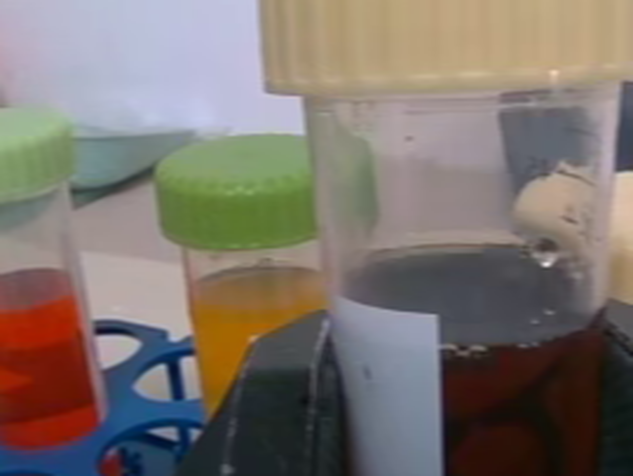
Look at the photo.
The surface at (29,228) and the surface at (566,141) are 0.15 m apart.
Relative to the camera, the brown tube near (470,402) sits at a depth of 0.07 m.
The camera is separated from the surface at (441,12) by 0.07 m.
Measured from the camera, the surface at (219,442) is 0.07 m away.
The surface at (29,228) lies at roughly 0.20 m from the camera.
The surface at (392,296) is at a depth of 0.07 m.
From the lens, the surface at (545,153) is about 0.07 m away.
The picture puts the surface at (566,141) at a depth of 0.07 m.
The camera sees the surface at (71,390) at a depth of 0.21 m.
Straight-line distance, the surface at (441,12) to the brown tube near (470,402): 0.03 m.
